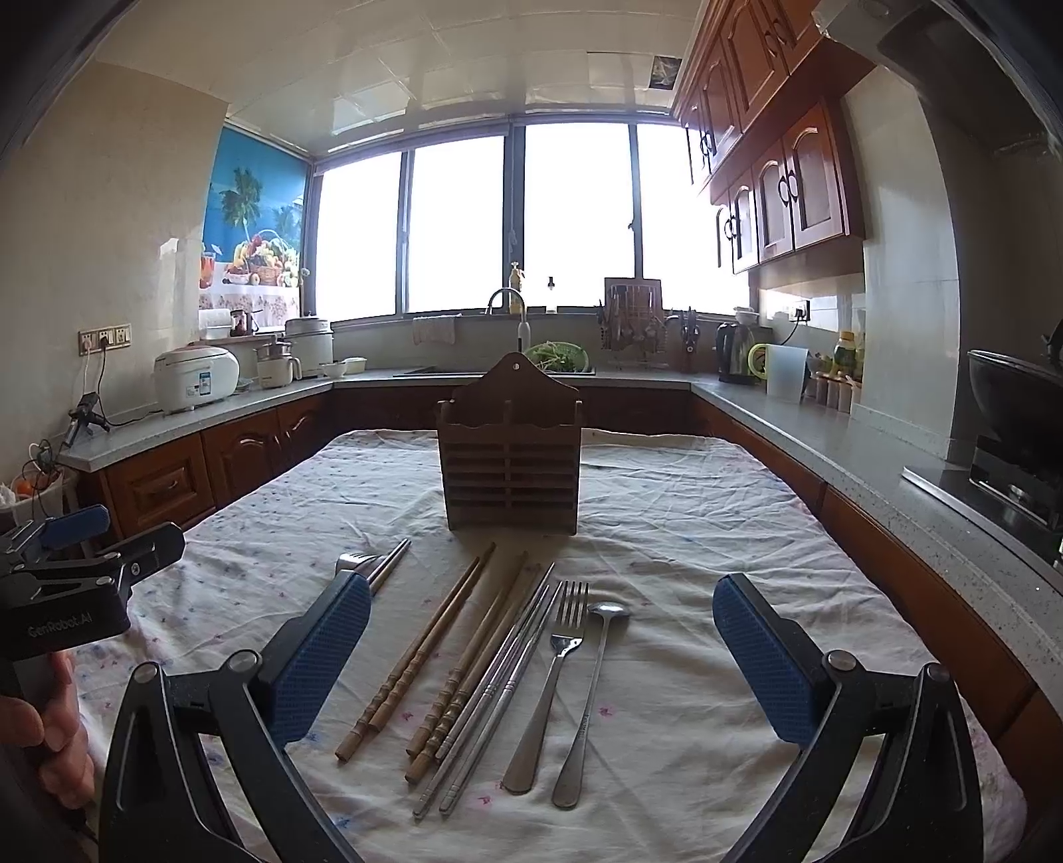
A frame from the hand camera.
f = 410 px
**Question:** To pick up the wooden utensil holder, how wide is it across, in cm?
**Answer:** 14.5 cm

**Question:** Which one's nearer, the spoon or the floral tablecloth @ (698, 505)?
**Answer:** the spoon

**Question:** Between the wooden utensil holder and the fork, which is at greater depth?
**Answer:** the wooden utensil holder

